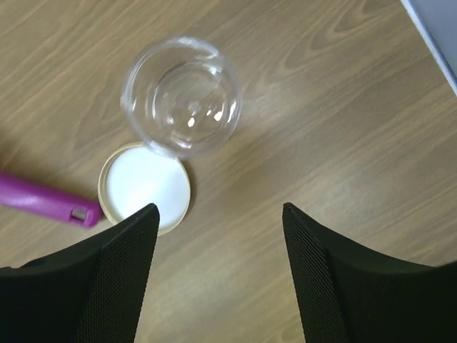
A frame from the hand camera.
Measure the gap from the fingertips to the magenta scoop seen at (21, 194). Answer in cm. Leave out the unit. 19.2
